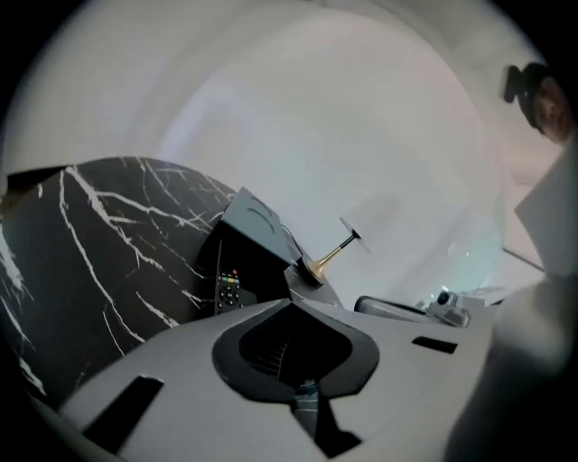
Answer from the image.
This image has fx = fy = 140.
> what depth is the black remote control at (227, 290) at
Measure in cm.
Roughly 16.5 centimeters
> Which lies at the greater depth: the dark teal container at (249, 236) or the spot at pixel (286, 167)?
The spot at pixel (286, 167)
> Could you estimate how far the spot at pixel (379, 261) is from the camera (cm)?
Roughly 66.4 centimeters
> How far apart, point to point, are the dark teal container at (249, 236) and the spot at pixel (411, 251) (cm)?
Roughly 88.7 centimeters
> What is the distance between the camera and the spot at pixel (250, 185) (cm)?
Roughly 60.5 centimeters
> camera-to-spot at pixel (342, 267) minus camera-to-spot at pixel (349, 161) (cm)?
Roughly 14.6 centimeters
